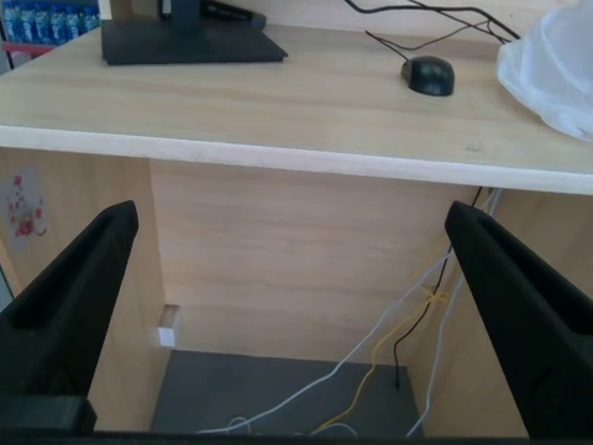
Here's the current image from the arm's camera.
Give a pixel on the counter, and its distance along the optical axis in centimetres. Answer "can't see it" if you can't see it. Answer: column 240, row 118, 37.1 cm
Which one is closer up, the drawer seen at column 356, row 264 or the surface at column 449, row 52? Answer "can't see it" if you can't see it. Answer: can't see it
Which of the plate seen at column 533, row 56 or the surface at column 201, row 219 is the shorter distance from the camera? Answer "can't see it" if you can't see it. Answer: can't see it
